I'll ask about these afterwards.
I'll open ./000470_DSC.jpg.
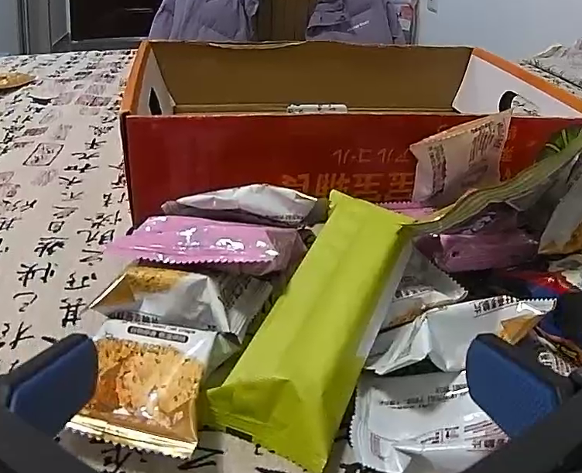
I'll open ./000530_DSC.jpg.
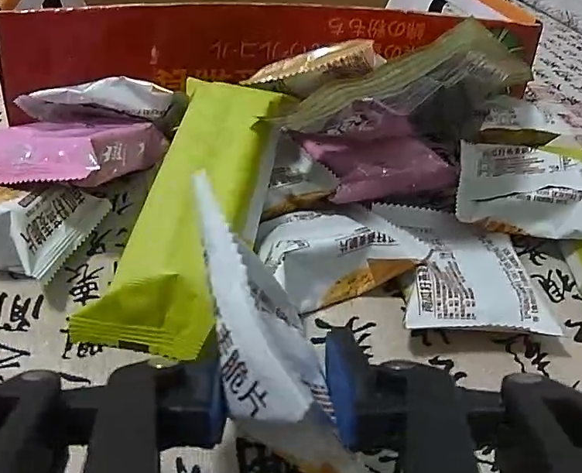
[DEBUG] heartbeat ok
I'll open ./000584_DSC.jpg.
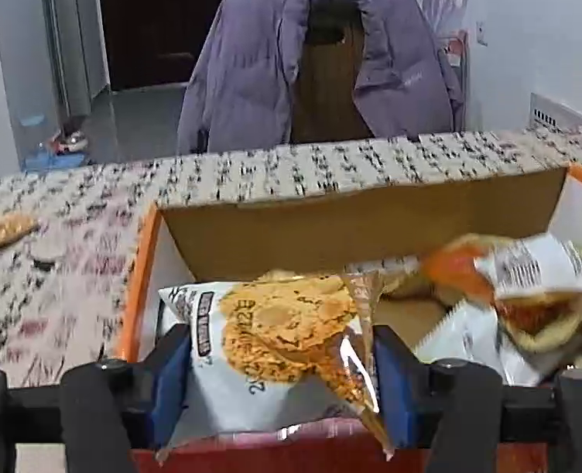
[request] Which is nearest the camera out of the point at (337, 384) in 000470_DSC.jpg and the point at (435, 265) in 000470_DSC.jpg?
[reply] the point at (337, 384) in 000470_DSC.jpg
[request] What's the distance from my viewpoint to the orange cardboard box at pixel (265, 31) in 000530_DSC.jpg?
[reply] 29.2 cm
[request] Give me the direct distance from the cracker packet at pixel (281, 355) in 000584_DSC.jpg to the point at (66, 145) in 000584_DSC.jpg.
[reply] 313.2 cm
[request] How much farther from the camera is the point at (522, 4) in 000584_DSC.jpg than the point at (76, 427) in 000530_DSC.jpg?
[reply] 146.0 cm
